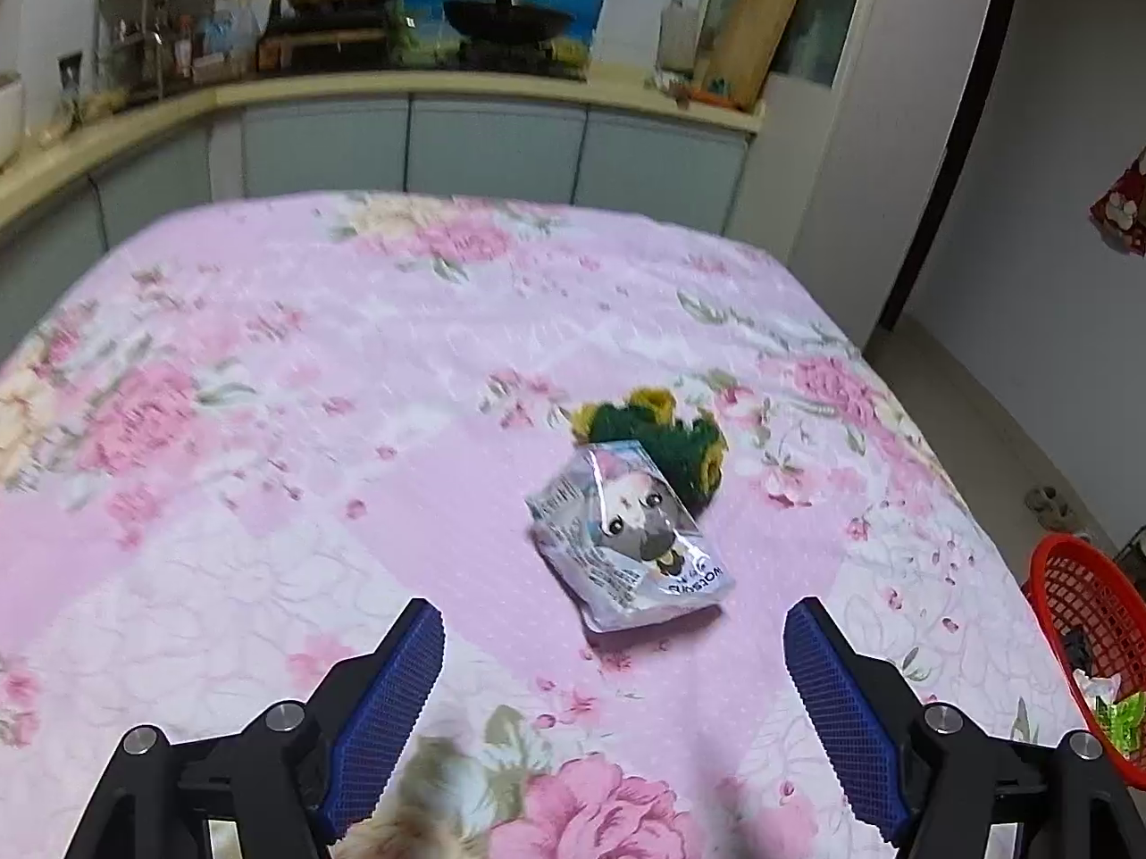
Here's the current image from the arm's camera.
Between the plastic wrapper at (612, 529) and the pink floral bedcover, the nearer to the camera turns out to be the plastic wrapper.
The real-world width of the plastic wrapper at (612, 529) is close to 52 mm.
